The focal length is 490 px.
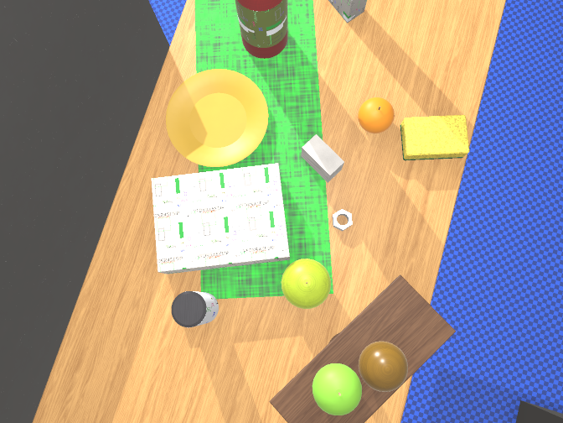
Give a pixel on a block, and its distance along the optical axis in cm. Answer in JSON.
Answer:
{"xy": [322, 158], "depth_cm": 83.9}

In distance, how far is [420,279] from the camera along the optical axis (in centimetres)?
85.3

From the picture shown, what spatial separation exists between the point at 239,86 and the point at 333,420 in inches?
23.17

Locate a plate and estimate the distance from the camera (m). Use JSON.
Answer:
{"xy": [217, 117], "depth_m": 0.907}

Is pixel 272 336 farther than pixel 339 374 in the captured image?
Yes

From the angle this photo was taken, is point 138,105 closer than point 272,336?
No

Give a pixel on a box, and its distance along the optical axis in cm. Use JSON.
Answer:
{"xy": [219, 219], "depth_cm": 81.3}

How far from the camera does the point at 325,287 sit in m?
0.789

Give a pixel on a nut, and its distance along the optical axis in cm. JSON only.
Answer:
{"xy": [346, 215], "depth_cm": 86.0}

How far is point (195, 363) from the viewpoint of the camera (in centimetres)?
83.3

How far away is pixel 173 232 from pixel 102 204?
776 mm

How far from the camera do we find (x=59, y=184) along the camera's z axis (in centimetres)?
120.8

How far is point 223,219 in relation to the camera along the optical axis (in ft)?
2.668

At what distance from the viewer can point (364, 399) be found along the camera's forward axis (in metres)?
0.656

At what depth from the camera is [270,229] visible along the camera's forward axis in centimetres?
80.9

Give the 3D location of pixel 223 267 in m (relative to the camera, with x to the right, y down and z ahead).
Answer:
(-0.102, 0.098, 0.855)

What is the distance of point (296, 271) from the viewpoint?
788 millimetres

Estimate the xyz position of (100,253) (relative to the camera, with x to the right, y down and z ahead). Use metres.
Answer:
(-0.324, 0.076, 0.869)

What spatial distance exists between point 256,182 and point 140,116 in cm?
90.2

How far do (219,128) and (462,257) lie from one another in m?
1.212
